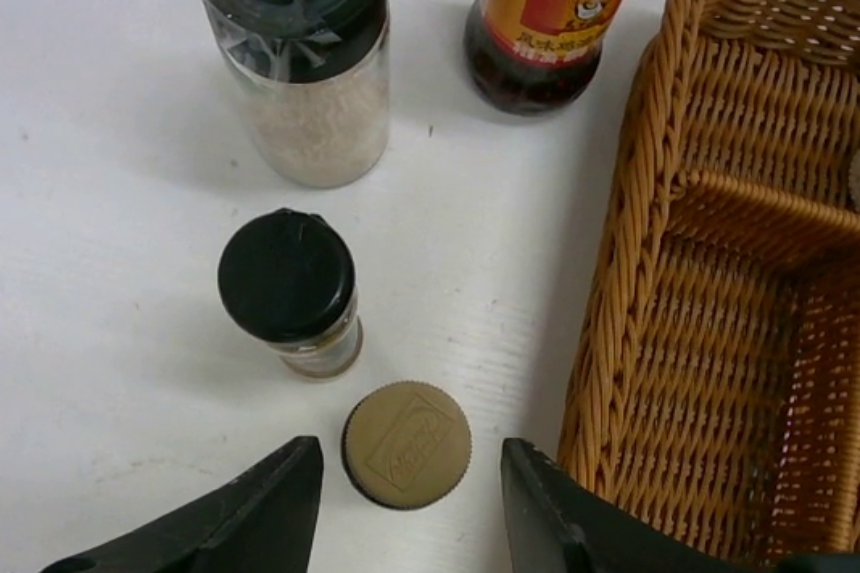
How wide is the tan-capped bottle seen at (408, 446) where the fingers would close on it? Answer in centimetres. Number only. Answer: 2.7
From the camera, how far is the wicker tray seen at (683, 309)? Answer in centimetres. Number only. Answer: 29.5
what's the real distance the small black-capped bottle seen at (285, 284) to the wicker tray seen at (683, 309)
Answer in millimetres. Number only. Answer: 195
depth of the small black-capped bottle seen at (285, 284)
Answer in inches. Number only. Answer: 7.4
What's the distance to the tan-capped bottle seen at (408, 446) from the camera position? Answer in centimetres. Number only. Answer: 13.2
